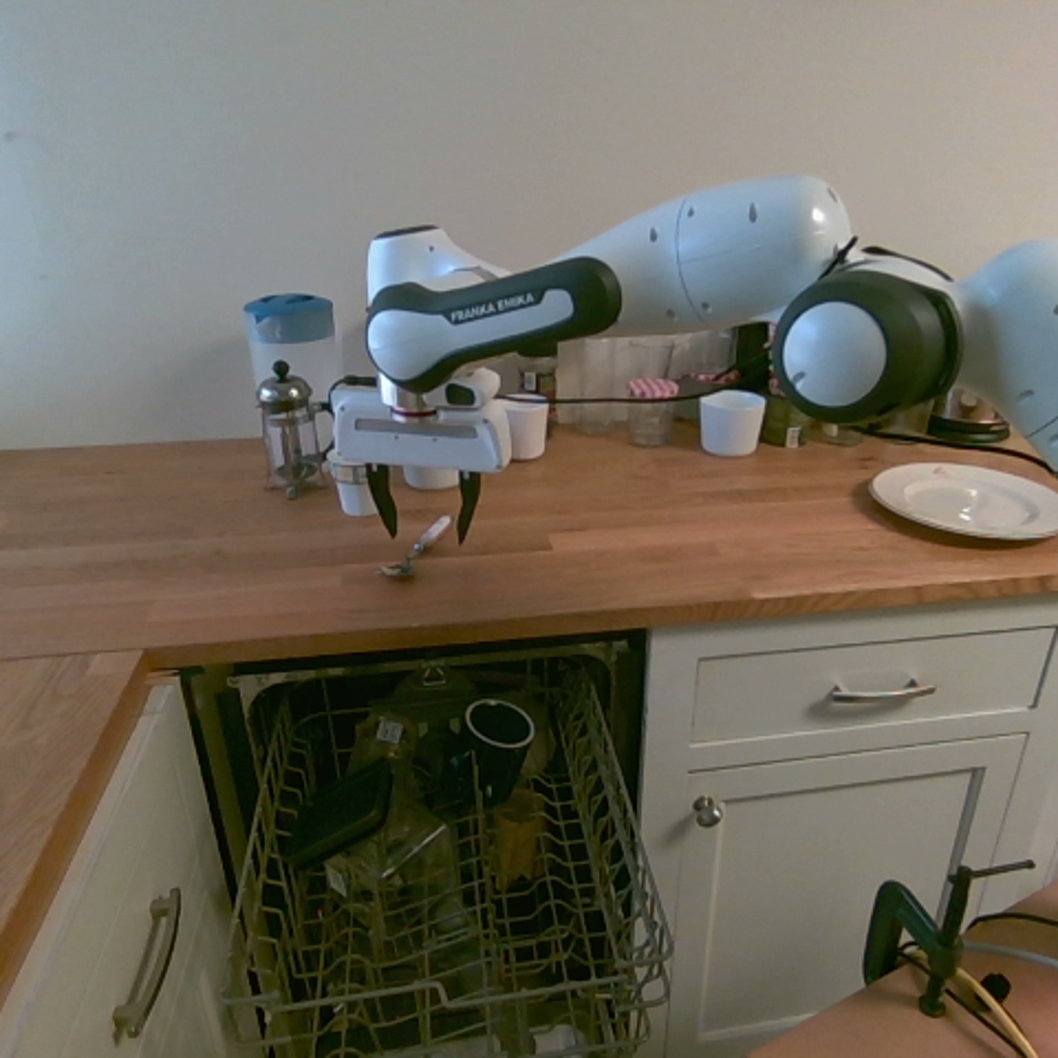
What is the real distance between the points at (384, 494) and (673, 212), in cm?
48.7
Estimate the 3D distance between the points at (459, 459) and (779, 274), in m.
0.434
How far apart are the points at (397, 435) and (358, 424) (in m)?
0.048
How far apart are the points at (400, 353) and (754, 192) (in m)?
0.325
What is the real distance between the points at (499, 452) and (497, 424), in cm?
3.2
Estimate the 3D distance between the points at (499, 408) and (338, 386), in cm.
18.4
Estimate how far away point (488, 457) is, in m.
0.959
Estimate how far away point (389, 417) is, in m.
0.969
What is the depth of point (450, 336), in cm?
75.7
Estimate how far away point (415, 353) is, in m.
0.774
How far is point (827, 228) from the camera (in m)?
0.627
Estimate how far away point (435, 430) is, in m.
0.963
